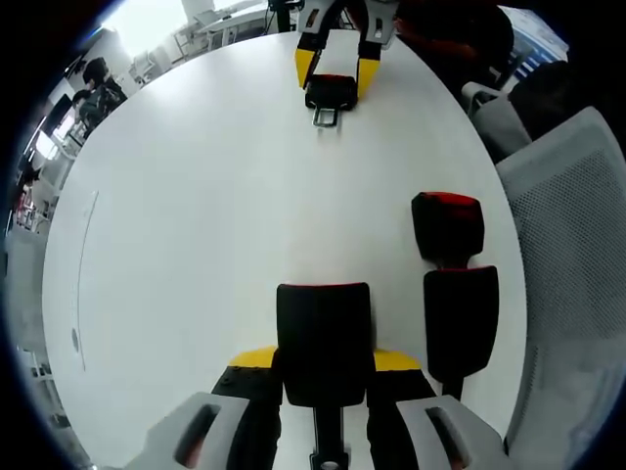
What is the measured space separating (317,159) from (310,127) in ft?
0.14

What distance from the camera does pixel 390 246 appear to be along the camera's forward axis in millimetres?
146

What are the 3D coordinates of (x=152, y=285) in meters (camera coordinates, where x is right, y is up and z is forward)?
(-0.158, -0.034, 0.142)

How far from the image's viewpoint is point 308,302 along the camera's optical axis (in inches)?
4.12

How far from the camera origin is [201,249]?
0.15 metres

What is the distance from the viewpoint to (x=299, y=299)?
10.5 cm

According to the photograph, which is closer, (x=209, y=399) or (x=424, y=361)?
(x=209, y=399)

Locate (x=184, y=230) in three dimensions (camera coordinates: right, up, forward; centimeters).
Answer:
(-12.2, 1.6, 15.3)

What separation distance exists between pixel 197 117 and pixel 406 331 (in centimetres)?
32.2

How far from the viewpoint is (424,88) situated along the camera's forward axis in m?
0.20

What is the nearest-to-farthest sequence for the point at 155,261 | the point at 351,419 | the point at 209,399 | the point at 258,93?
the point at 209,399 < the point at 351,419 < the point at 155,261 < the point at 258,93

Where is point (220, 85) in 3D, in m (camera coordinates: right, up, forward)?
(-0.152, 0.242, 0.210)

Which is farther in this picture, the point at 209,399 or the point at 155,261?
the point at 155,261

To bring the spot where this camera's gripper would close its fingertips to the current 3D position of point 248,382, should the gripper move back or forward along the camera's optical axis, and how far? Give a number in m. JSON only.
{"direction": "back", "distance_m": 0.048}

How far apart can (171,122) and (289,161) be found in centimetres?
21.5

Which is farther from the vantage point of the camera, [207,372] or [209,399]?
[207,372]

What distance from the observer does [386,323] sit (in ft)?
0.44

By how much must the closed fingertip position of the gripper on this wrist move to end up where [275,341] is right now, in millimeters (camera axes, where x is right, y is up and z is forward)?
(-36, -6, 16)

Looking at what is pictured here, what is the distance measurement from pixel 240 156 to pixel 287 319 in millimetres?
152

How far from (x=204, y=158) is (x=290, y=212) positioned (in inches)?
4.61

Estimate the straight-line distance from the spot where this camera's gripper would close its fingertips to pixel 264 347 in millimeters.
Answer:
48

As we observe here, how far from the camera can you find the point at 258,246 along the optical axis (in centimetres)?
14.8

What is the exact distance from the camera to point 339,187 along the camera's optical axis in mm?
158

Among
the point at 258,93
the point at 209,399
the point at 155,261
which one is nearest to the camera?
the point at 209,399

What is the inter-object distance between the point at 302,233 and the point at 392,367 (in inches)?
4.18

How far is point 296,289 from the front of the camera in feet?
0.35

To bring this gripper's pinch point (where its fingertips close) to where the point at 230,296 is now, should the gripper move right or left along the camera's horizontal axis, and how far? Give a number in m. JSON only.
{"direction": "left", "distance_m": 0.072}
